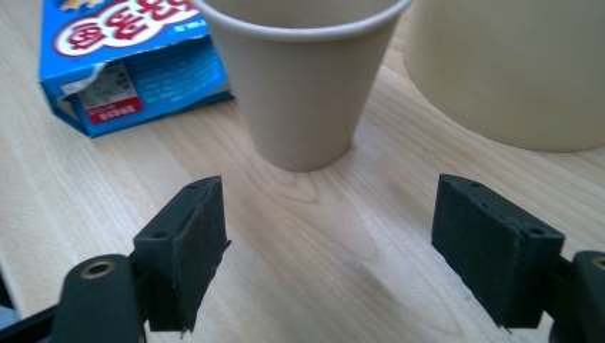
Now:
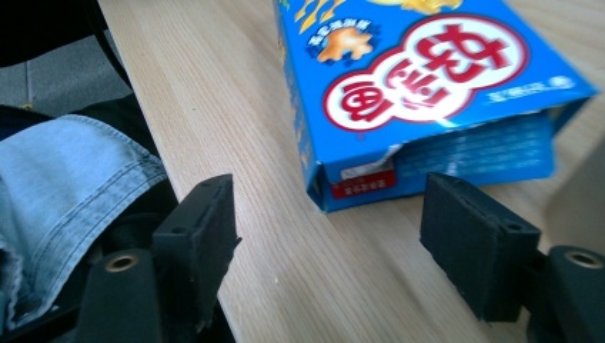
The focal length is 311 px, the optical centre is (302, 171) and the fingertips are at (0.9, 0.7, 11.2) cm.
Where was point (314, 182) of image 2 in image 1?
[59, 105]
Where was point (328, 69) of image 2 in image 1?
[67, 15]
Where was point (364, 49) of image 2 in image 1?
[98, 0]
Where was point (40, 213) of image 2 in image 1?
out of view
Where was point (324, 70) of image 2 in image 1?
[63, 16]
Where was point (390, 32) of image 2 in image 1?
out of view
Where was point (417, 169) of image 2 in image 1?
[157, 95]
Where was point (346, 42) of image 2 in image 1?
out of view
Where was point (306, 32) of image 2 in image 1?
out of view
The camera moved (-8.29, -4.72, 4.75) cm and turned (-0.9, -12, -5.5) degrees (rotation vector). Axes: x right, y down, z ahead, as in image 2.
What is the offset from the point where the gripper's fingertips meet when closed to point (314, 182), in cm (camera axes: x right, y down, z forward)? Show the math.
Same point in image 1: (59, 105)
Lens distortion: small
Corrected for the turn = (59, 105) rotated by (0.9, 12, 5.5) degrees = (156, 91)
Shift in x = 156 - 314 = -158 px
Pixels from centre = 156 - 302 = -146 px
Depth = (focal length · move right - pixels from centre · move ahead) / shift = (311 · (-8.29) - (-146) · 4.75) / (-158) = (-2578.19 - (-693.5)) / (-158) = -1884.69 / (-158) = 11.9 cm
Right of the camera = (x - centre x) · depth / focal length = (314 - 302) · 11.9 / 311 = 0.5 cm
Down from the camera = (y - centre y) · depth / focal length = (182 - 171) · 11.9 / 311 = 0.4 cm
Offset = (right, down, depth) - fingertips = (0.5, 0.4, 11.9) - (0.9, 0.7, 11.2) = (-0.4, -0.3, 0.7) cm
Is that point where the fingertips would close? maybe
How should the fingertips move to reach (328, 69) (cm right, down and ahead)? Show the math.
Same point in image 1: (67, 15)
Lens distortion: small
Corrected for the turn = (67, 15) rotated by (0.9, 12, 5.5) degrees = (169, 11)
Shift in x = 169 - 328 = -159 px
Pixels from centre = 169 - 302 = -133 px
Depth = (focal length · move right - pixels from centre · move ahead) / shift = (311 · (-8.29) - (-133) · 4.75) / (-159) = (-2578.19 - (-631.75)) / (-159) = -1946.44 / (-159) = 12.2 cm
Right of the camera = (x - centre x) · depth / focal length = (328 - 302) · 12.2 / 311 = 1.0 cm
Down from the camera = (y - centre y) · depth / focal length = (69 - 171) · 12.2 / 311 = -4.0 cm
Offset = (right, down, depth) - fingertips = (1.0, -4.0, 12.2) - (0.9, 0.7, 11.2) = (0.1, -4.7, 1.0) cm
Is that point where the fingertips would close? no
